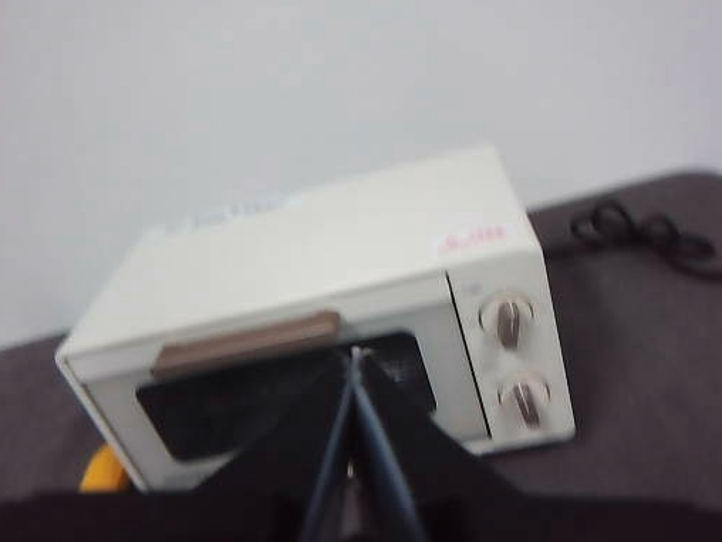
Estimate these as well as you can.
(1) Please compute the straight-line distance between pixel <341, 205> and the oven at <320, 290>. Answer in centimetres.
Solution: ~13.7 centimetres
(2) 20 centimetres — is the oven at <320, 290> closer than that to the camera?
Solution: no
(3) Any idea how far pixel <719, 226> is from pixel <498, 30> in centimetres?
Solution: About 34.2 centimetres.
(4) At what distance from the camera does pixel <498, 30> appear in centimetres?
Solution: About 75.8 centimetres.
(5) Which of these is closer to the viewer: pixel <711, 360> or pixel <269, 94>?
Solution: Pixel <711, 360> sits closer.
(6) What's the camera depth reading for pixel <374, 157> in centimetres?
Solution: It's 83.0 centimetres away.
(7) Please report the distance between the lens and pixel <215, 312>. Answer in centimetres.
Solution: 46.1 centimetres, roughly.
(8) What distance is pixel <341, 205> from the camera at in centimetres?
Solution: Estimated at 56.2 centimetres.
